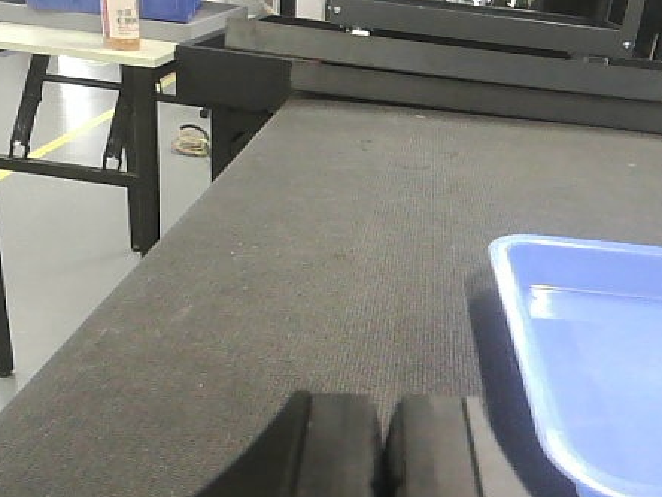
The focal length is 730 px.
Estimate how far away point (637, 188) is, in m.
0.761
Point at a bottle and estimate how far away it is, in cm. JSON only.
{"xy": [120, 3], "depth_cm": 125.3}
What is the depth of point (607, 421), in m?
0.376
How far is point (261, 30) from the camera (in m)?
1.014
